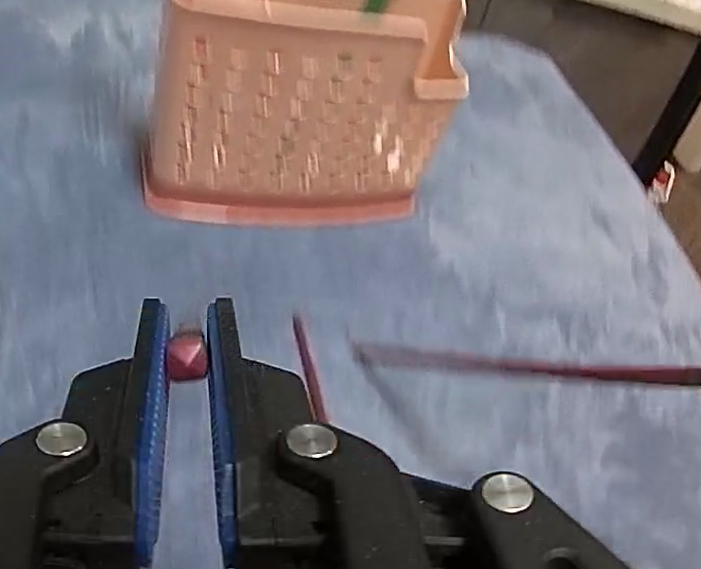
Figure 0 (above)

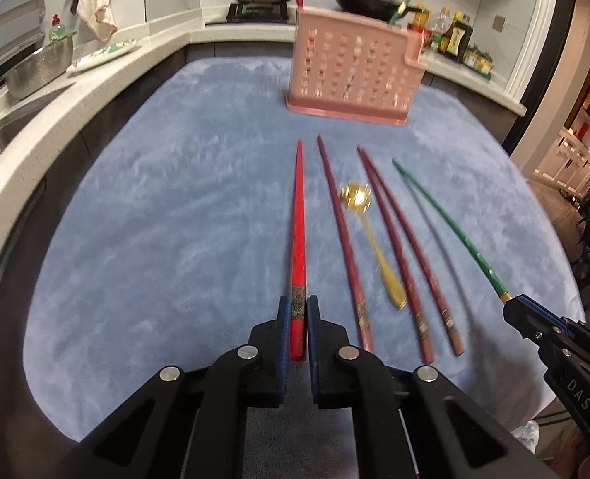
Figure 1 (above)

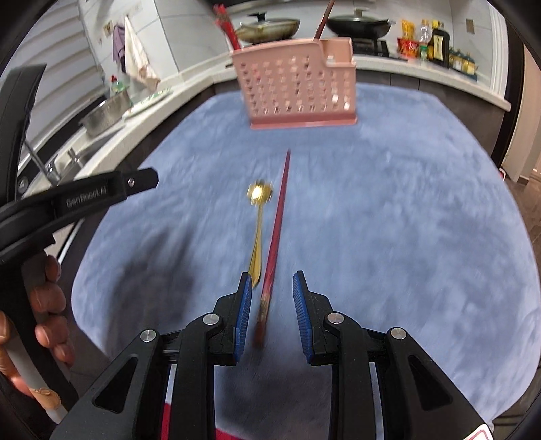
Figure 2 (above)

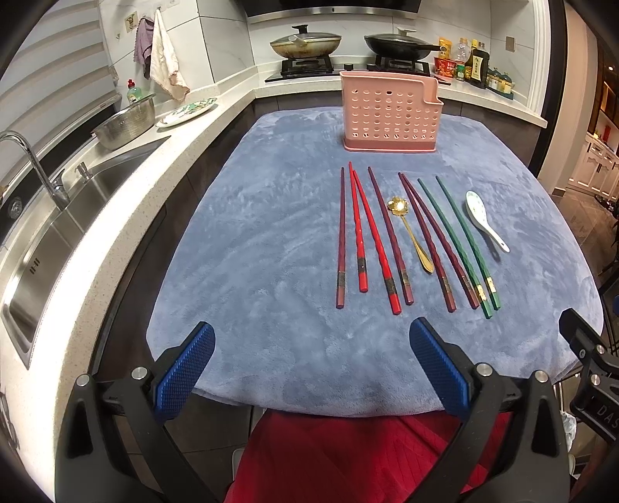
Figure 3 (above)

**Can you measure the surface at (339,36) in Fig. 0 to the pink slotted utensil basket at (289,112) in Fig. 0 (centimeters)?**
5.3

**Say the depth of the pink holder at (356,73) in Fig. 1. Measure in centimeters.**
26.8

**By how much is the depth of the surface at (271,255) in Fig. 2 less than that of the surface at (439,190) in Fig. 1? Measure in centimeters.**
7.3

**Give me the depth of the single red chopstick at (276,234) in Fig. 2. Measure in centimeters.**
19.8

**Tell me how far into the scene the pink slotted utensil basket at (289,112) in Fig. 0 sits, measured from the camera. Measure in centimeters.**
33.7

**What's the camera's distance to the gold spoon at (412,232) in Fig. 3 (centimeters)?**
27.7

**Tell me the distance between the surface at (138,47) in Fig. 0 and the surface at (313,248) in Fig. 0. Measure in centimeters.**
24.1

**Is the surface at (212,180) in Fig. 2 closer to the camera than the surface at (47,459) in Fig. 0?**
no

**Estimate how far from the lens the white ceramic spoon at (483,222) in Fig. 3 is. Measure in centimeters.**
26.2

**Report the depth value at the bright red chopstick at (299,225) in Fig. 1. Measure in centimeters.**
19.3

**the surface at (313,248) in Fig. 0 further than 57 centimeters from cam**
no

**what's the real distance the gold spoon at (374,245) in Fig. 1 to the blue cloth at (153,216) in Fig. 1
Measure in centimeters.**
19.3

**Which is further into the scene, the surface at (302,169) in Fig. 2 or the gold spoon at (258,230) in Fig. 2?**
surface at (302,169) in Fig. 2

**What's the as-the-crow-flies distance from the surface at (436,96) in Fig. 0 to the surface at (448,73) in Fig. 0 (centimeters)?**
3.9

